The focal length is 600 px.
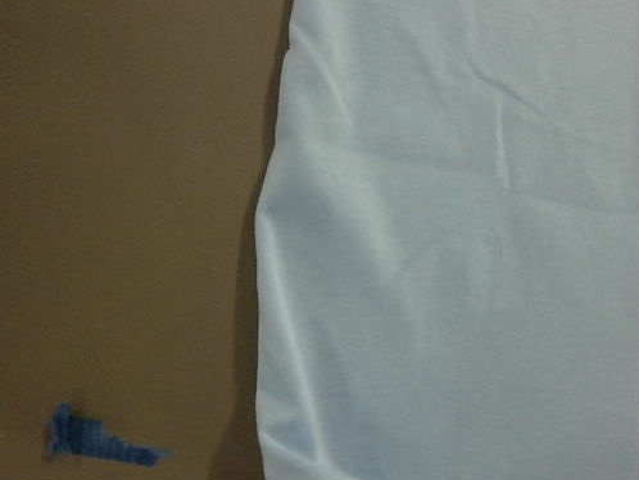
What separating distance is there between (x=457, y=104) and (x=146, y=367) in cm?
13.3

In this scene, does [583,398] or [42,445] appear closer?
[42,445]

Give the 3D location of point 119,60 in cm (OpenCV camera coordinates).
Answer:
(-6.1, -5.5, 18.2)

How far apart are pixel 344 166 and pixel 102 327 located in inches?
3.51

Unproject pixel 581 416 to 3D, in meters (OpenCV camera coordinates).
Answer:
(0.088, 0.059, 0.203)

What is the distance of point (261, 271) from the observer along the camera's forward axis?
0.184 metres

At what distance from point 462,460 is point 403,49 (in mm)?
137

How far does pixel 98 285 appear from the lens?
17.3 centimetres

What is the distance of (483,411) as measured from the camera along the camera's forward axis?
0.641 ft

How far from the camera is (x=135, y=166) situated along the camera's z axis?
179mm

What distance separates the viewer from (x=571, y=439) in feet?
0.660

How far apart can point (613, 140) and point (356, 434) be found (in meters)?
0.139

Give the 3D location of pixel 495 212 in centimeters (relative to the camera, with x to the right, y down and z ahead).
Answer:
(6.0, -0.9, 20.5)

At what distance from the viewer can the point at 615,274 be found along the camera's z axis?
0.212 m

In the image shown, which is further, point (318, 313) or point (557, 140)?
point (557, 140)

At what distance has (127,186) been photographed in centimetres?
17.8

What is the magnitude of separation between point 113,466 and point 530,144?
0.170 metres

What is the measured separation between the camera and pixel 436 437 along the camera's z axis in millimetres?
191

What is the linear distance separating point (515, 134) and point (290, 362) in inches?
4.36

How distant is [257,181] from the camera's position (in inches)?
7.39

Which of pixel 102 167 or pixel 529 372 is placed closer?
pixel 102 167
